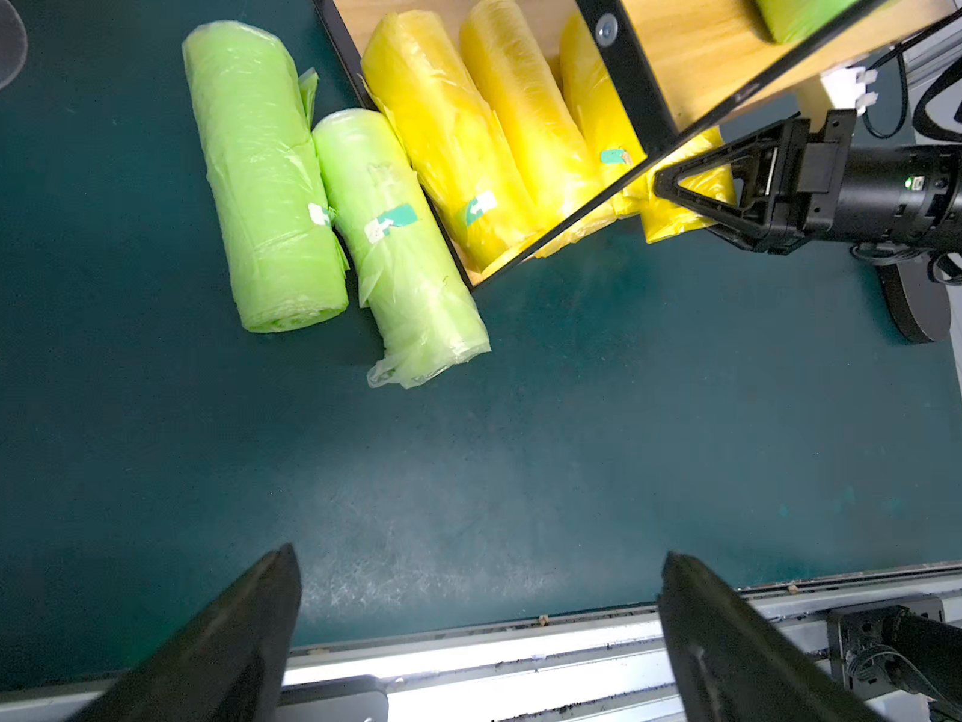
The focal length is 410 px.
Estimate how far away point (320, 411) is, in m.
0.228
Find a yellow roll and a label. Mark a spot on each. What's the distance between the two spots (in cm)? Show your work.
Yellow roll: at (421, 86), depth: about 21.7 cm
Label: at (401, 216), depth: about 21.2 cm
Difference in the image plane: about 6.8 cm
Depth difference = 21.7 - 21.2 = 0.5 cm
Total distance = sqrt(difference in the image plane^2 + depth difference^2) = sqrt(6.8^2 + 0.5^2) = 6.8 cm
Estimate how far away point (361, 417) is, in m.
0.237
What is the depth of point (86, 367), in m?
0.190
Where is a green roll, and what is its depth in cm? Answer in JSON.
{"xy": [285, 254], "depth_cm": 18.7}
